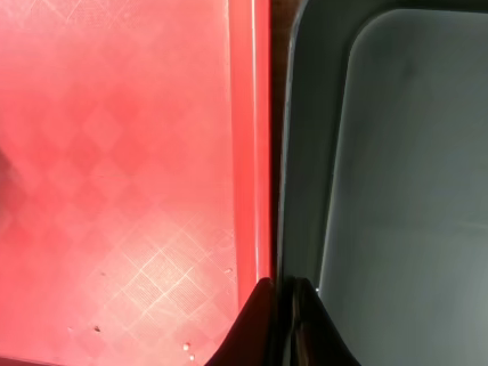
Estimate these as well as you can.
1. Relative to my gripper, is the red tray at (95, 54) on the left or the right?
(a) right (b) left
(b) left
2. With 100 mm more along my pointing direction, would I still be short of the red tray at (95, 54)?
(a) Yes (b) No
(b) No
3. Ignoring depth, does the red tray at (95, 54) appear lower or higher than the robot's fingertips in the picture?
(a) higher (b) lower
(a) higher
